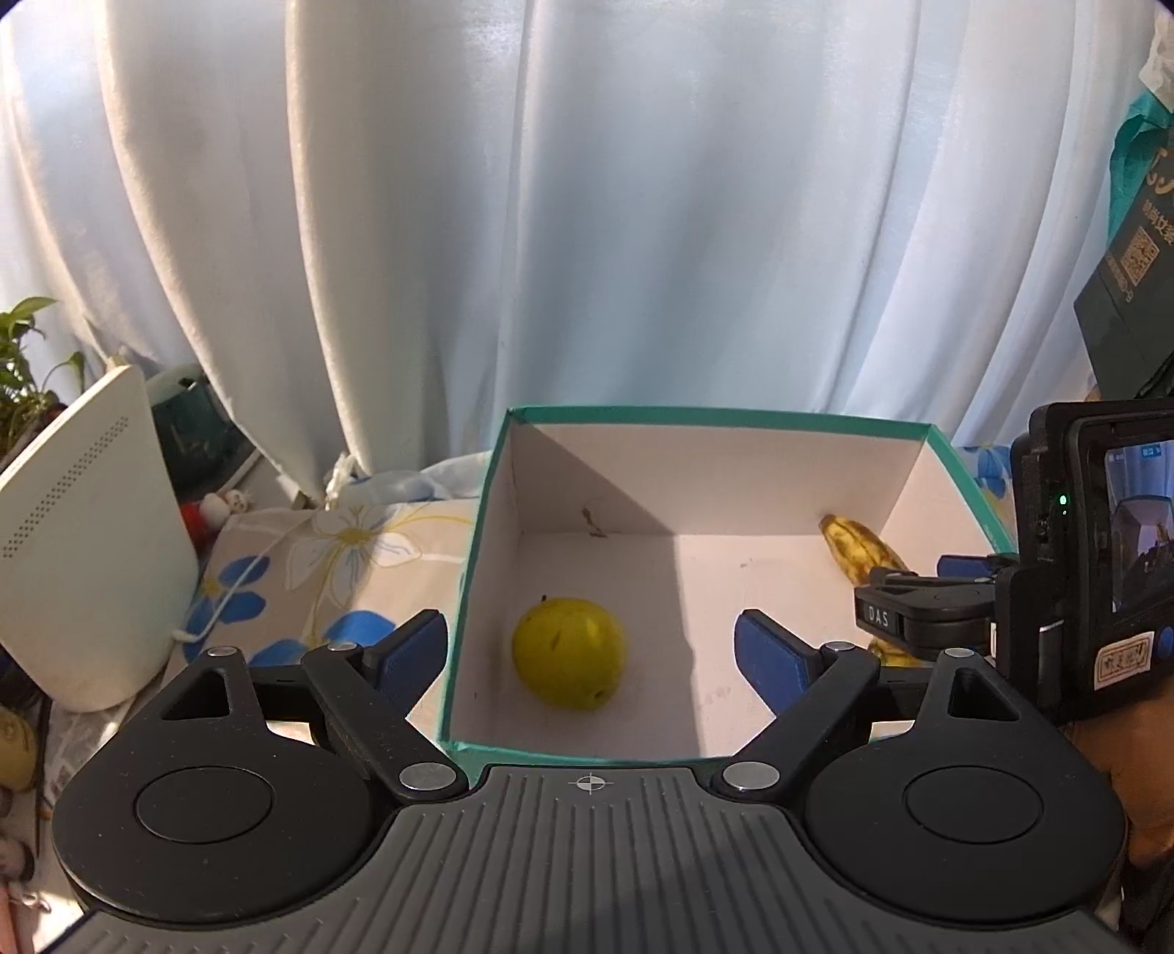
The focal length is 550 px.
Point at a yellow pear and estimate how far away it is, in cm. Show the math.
Location: (568, 652)
Endpoints: (510, 647), (626, 660)
Size in pixels = sqrt((626 - 510)**2 + (660 - 647)**2) = 117 px
True size ~ 6.1 cm
Distance from the camera = focal length * true size / size in pixels = 550 * 6.1 / 117 = 28.7 cm
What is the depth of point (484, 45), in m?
0.27
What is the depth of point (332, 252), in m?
0.31
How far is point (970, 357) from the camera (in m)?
0.45
